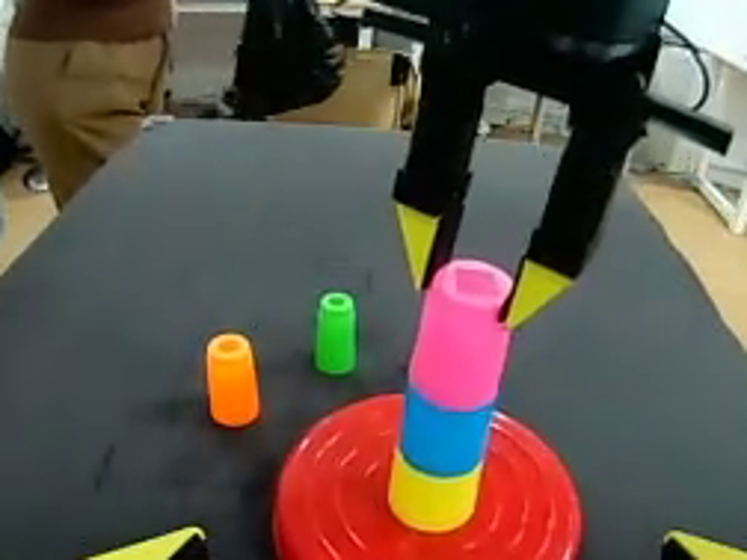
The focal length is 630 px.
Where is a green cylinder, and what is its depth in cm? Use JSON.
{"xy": [333, 312], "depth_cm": 41.2}
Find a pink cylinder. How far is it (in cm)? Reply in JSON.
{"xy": [457, 360], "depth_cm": 25.2}
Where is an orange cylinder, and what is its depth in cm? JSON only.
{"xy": [229, 357], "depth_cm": 35.9}
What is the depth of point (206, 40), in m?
2.614
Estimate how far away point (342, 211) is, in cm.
64.9
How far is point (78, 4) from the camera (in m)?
0.825
